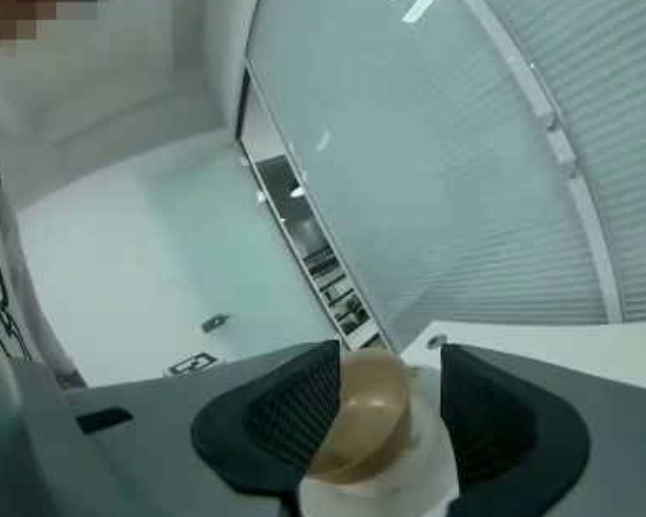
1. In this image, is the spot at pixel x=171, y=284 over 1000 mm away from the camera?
yes
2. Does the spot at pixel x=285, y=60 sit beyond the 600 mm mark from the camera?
yes
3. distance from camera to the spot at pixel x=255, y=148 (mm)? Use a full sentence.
Looking through the camera, the spot at pixel x=255, y=148 is about 2128 mm away.
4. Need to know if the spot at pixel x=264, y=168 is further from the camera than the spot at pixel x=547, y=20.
yes
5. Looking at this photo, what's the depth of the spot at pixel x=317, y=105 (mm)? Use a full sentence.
From the viewpoint of this photo, the spot at pixel x=317, y=105 is 883 mm away.
